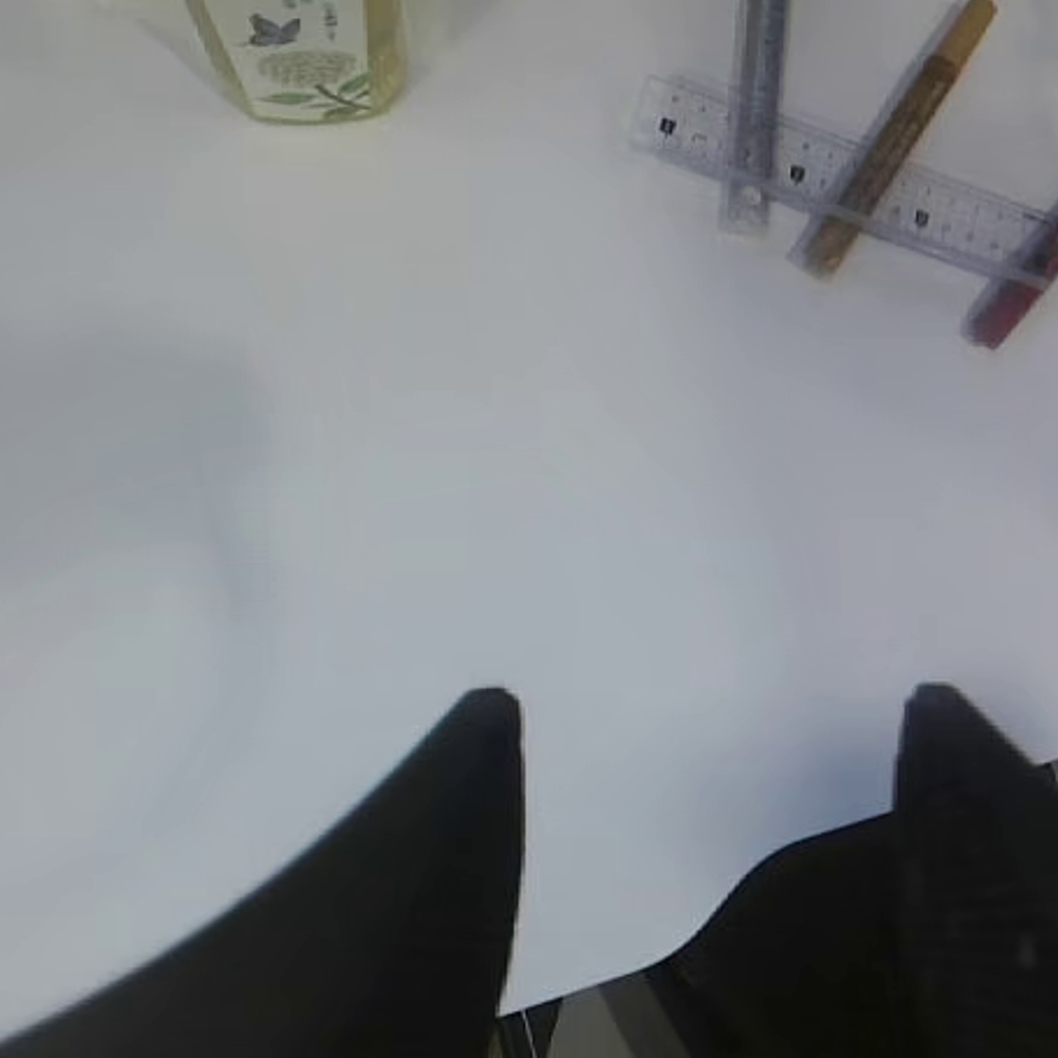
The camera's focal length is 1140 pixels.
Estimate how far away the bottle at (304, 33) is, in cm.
33.9
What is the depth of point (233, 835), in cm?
36.9
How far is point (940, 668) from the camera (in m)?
0.426
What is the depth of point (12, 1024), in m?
0.350
